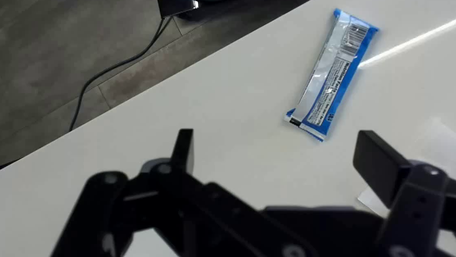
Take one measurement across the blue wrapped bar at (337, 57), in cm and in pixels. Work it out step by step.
Physical size: about 14.1 cm
Opposite edges: (303, 129), (357, 18)
Size in pixels = sqrt((357 - 303)^2 + (129 - 18)^2) = 123 px
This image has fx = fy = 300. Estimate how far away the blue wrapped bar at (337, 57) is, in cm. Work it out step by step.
Distance from the camera = focal length * physical size / size in pixels = 300 * 14.1 / 123 = 34.4 cm
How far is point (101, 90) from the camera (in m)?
1.587
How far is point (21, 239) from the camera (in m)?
0.510
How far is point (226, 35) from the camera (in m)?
1.381
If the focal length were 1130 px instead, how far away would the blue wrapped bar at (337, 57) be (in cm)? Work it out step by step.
Distance from the camera = focal length * physical size / size in pixels = 1130 * 14.1 / 123 = 129.5 cm
